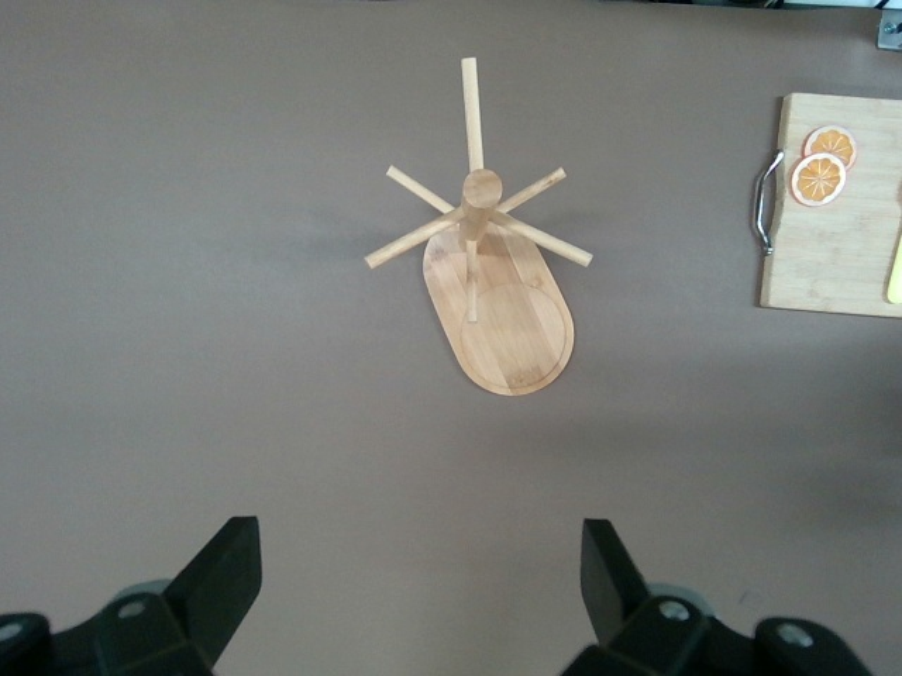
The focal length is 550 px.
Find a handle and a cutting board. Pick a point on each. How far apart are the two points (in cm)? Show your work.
Handle: at (778, 155), depth ≈ 60.9 cm
Cutting board: at (832, 259), depth ≈ 61.3 cm
Offset in the image plane ≈ 13.3 cm
Depth offset = 61.3 - 60.9 = 0.4 cm
Straight-line distance = sqrt(offset in the image plane^2 + depth offset^2) = sqrt(13.3^2 + 0.4^2) = 13.3 cm
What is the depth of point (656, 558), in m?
0.65
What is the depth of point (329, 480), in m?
0.64
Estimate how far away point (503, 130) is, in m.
0.61
